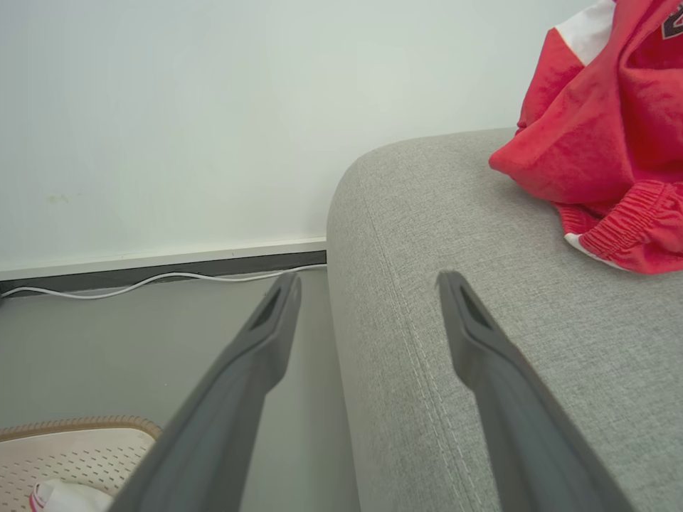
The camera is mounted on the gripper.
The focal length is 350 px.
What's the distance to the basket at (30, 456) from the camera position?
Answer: roughly 34.1 cm
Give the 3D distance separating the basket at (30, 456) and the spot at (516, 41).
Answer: roughly 73.5 cm
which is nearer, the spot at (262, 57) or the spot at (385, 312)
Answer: the spot at (385, 312)
